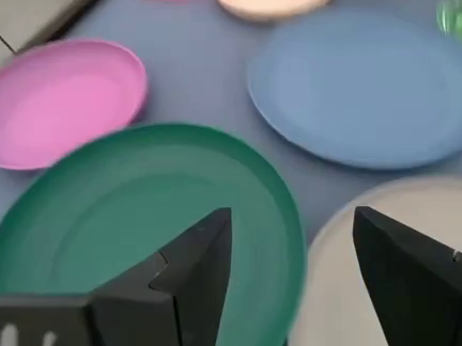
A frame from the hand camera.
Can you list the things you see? I see green, pink, blue and whitish round plate-like items, parts of a few other things at the top edge, and my dark gripper fingers.
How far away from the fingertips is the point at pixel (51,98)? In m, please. 0.402 metres
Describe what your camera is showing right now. My two dark gripper fingers are above several round, plate-like items in green, pink, blue and off-white, laid out on a greyish-blue surface.
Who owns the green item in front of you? I can't tell who owns it from a photo.
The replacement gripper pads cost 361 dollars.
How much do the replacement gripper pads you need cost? They cost 361 dollars.
